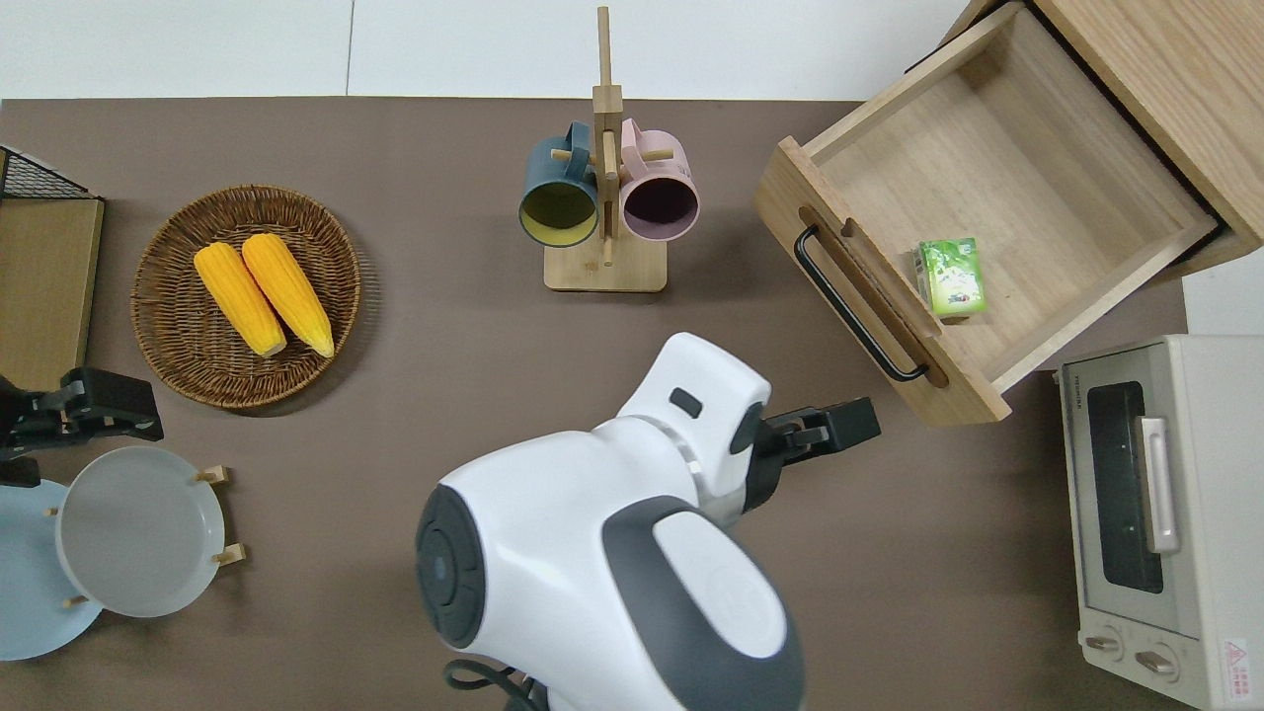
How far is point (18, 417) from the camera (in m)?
0.409
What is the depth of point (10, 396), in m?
0.405
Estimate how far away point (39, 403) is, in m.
0.428
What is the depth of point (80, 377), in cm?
43.0
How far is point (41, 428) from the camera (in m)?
0.432
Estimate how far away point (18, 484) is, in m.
0.493
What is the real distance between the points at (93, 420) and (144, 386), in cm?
3.6
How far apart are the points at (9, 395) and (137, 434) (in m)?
0.097
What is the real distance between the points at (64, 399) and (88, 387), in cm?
1.5
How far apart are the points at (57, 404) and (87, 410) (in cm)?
1.7
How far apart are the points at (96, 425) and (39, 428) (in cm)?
3.3
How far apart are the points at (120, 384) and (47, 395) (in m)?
0.038
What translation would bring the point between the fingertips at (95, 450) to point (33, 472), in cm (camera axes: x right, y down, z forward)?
-3.9, 1.5, -0.9
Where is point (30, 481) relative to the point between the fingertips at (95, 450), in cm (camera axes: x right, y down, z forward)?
-3.6, 2.0, -1.5
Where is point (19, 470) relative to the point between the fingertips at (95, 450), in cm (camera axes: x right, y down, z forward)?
-3.8, 1.1, -2.2
